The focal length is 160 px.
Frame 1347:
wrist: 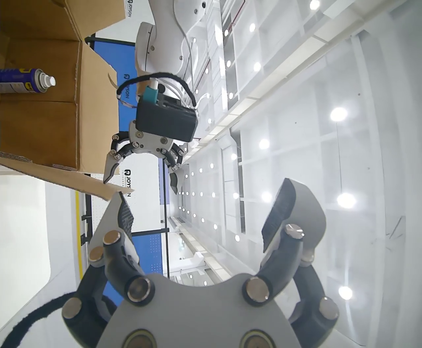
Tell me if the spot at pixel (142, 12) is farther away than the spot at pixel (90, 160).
yes
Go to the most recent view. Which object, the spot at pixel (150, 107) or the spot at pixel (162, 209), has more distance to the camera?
The spot at pixel (162, 209) is deeper.
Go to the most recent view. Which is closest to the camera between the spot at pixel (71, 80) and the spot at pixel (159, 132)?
It's the spot at pixel (159, 132).
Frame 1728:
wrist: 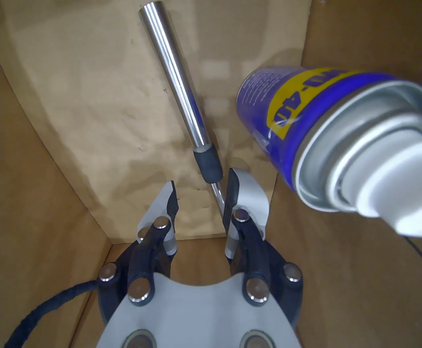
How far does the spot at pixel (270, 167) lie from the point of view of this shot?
The spot at pixel (270, 167) sits about 6.2 in away.
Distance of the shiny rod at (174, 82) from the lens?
The depth is 3.9 in.
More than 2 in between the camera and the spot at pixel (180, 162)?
yes
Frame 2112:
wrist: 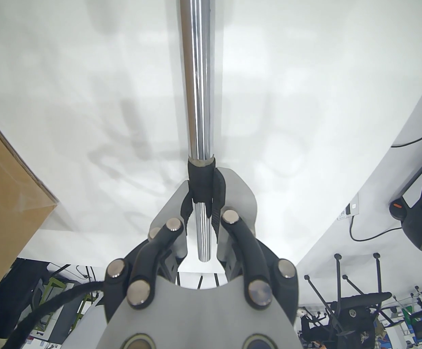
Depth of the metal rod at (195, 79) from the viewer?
2.7 in or so.
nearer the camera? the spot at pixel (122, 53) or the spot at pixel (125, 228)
the spot at pixel (122, 53)
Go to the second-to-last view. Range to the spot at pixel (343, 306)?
Looks like 3.6 in.
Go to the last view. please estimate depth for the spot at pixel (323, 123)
Approximately 4.1 in.
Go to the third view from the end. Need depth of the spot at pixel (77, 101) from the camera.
13.0 in.
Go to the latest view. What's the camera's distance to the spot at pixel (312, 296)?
Looks like 71.5 in.
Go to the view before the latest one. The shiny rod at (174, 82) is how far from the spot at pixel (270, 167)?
Just about 4.6 in.
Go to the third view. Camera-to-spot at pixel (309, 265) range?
Somewhere near 56.4 in.
